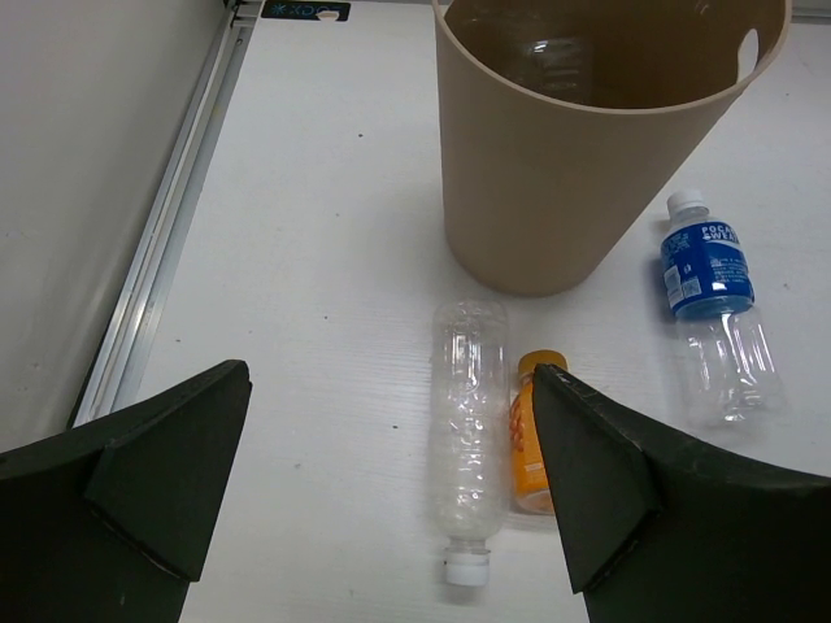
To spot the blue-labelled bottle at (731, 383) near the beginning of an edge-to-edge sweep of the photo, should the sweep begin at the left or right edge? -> Right.
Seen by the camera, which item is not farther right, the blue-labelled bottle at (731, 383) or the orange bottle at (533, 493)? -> The orange bottle.
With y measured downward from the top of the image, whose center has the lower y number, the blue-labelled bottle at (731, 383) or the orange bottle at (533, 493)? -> The blue-labelled bottle.
